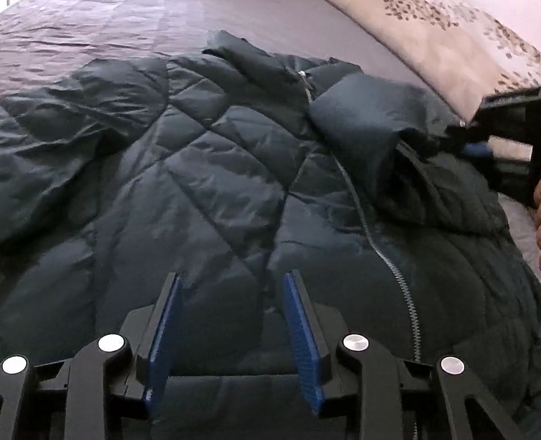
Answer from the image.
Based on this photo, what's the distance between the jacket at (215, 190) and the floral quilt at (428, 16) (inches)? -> 42.7
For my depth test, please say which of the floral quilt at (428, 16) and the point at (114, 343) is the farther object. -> floral quilt at (428, 16)
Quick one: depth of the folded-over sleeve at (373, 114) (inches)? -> 11.4
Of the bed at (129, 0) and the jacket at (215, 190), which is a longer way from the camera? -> bed
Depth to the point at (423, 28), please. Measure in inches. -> 32.6
